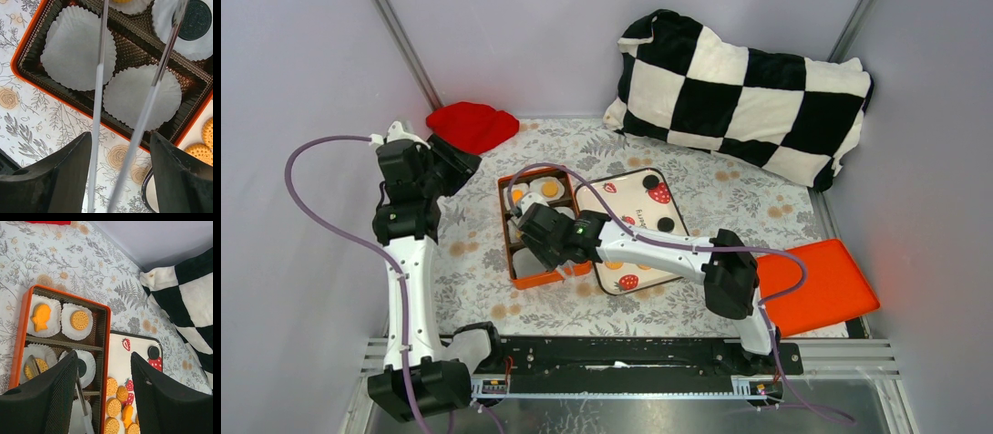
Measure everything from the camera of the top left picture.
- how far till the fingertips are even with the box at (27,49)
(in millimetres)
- 101 millimetres
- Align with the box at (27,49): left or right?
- left
